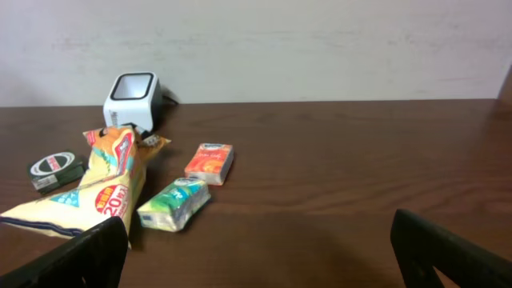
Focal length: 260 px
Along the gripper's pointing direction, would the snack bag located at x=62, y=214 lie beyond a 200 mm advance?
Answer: No
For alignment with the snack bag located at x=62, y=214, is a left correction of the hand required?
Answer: Yes
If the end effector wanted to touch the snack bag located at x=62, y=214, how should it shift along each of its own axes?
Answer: 193 mm to the left, 102 mm down, 132 mm forward
